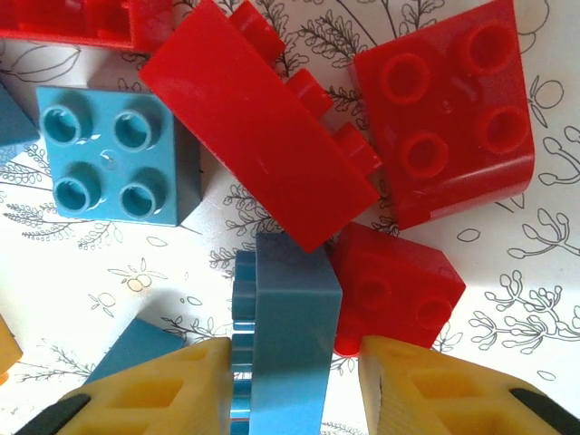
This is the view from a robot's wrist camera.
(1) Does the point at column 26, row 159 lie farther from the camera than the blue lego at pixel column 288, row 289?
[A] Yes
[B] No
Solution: A
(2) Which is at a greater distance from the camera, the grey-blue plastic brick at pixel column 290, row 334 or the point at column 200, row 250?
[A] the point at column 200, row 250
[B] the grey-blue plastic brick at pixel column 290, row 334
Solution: A
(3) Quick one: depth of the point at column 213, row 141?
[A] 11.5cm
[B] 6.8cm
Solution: B
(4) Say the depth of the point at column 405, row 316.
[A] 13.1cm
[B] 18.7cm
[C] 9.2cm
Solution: C
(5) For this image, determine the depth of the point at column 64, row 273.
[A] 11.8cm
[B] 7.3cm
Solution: A
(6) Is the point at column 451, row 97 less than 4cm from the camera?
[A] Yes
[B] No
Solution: B
